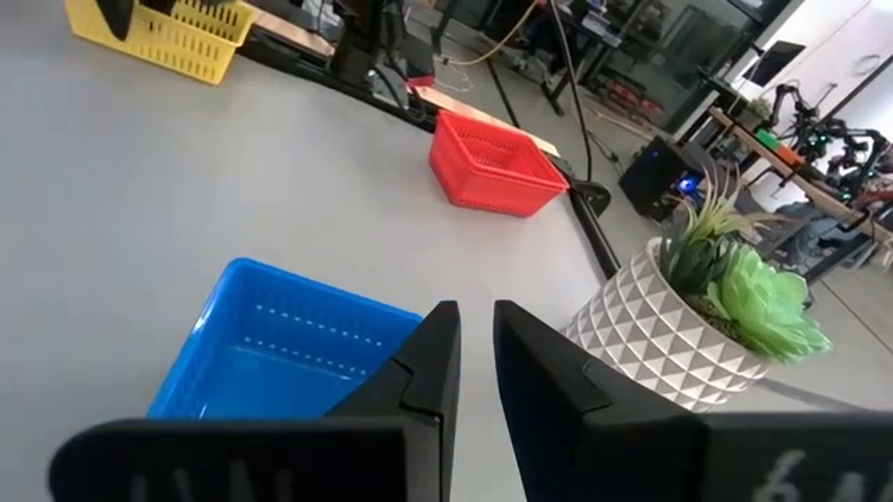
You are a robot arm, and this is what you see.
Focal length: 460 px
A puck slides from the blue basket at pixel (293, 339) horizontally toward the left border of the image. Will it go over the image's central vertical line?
No
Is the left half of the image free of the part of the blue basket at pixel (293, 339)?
No
